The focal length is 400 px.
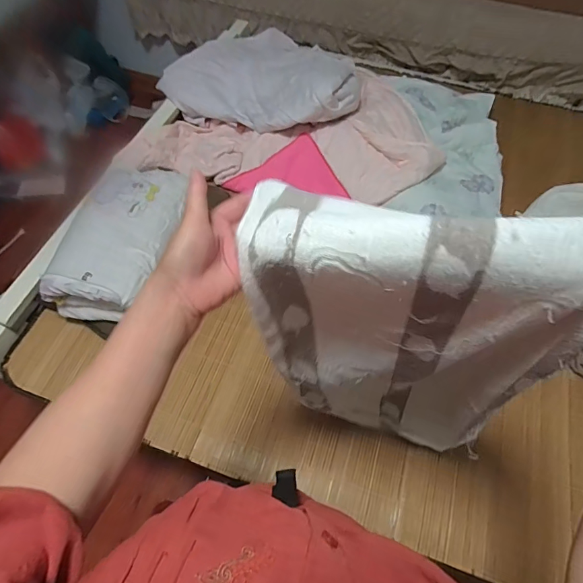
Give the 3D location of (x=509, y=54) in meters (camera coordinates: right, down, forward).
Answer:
(0.695, -0.755, 1.264)

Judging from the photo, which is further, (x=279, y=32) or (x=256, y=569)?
(x=279, y=32)

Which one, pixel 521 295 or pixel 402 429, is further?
pixel 402 429

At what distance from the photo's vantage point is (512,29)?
1.219 metres

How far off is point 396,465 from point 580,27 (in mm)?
1335

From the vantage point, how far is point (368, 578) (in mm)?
250

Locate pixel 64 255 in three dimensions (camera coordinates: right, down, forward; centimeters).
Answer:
(-50.2, -8.0, 88.1)

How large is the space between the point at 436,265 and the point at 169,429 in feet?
2.467

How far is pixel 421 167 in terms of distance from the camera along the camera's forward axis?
107.3 centimetres

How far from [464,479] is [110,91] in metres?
1.996

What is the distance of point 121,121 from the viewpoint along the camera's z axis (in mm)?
1751

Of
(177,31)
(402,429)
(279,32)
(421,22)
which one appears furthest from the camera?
(177,31)

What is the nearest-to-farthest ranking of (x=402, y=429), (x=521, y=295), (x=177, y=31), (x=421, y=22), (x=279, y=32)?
(x=521, y=295) → (x=402, y=429) → (x=421, y=22) → (x=279, y=32) → (x=177, y=31)

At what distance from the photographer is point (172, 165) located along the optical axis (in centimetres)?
115.6

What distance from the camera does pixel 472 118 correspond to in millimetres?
1213

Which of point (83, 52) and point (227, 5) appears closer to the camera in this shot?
point (227, 5)

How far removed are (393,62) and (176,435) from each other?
146.3 cm

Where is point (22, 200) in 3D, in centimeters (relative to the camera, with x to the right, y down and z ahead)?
(-108.6, -36.6, 160.6)

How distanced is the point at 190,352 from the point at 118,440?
631 millimetres

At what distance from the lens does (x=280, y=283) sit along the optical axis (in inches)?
14.48

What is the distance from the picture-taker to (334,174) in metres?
1.103

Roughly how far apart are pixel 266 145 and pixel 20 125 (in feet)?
3.624

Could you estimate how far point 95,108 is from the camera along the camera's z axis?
1764mm
